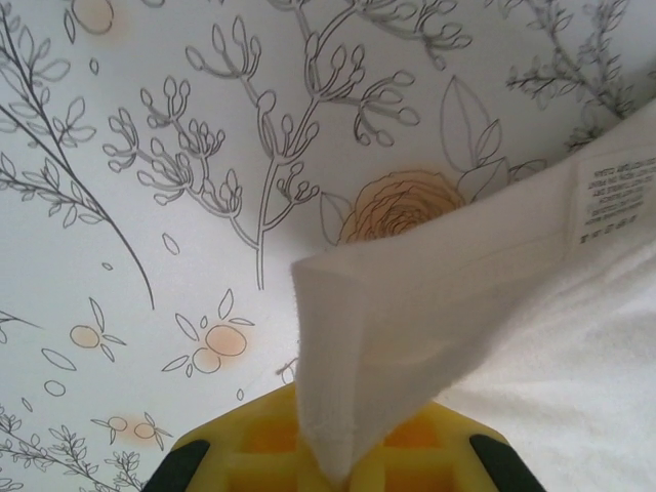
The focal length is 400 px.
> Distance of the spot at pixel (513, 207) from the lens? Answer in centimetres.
About 11.1 centimetres
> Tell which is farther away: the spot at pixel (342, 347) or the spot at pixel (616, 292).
The spot at pixel (616, 292)
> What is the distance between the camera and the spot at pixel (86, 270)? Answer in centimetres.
About 11.5 centimetres
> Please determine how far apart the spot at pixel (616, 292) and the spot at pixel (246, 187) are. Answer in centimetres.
About 11.6 centimetres
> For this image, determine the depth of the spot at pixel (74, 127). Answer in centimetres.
About 10.1 centimetres
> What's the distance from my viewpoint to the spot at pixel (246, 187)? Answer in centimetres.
About 11.0 centimetres
